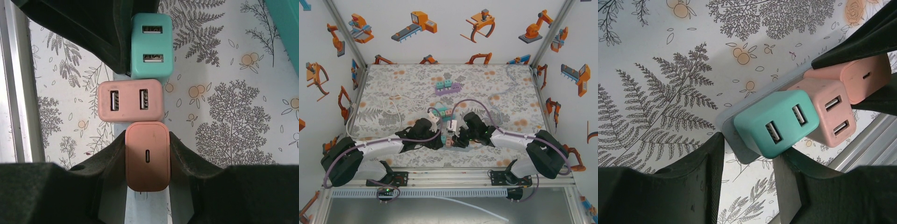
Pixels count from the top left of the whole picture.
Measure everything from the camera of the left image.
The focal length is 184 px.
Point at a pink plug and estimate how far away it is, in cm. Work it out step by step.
Pixel: (130, 100)
Opposite edges: (97, 101), (163, 100)
Span in pixels = √((163 - 97)² + (101 - 100)²) = 66 px
True span ≈ 4.0 cm
Distance = focal length · true span / span in pixels = 184 · 4.0 / 66 = 11.2 cm
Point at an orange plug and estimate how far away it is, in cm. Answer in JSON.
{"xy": [147, 156], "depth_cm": 11.4}
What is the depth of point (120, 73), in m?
0.150
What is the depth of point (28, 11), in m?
0.102
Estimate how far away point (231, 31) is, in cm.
17.9
